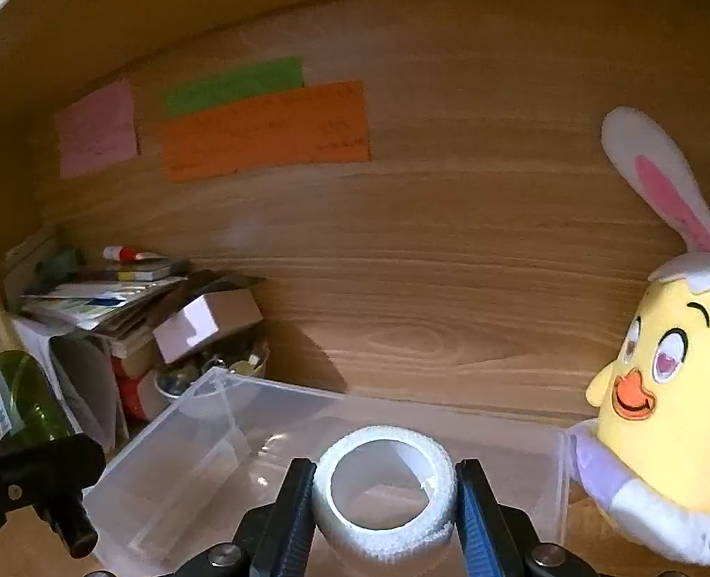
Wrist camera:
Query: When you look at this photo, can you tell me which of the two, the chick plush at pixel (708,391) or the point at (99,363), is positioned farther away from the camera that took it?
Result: the point at (99,363)
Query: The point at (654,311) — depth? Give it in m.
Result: 0.206 metres.
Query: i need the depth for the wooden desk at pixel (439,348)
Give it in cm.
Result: Depth: 36.1 centimetres.
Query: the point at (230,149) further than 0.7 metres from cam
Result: no
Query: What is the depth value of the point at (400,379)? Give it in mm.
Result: 386 millimetres, roughly.
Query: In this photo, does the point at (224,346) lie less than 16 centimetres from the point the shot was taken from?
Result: no
